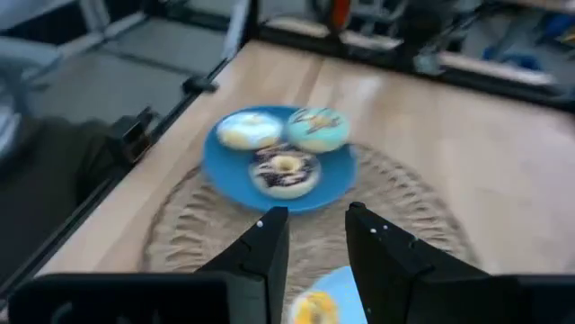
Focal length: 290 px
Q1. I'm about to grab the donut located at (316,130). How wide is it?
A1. roughly 8.1 cm

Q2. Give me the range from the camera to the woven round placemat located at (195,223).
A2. roughly 32.3 cm

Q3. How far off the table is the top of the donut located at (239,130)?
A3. roughly 6.0 cm

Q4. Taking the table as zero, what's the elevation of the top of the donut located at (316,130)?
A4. roughly 7.0 cm

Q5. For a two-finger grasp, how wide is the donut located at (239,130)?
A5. roughly 8.2 cm

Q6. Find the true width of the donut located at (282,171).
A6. roughly 8.0 cm

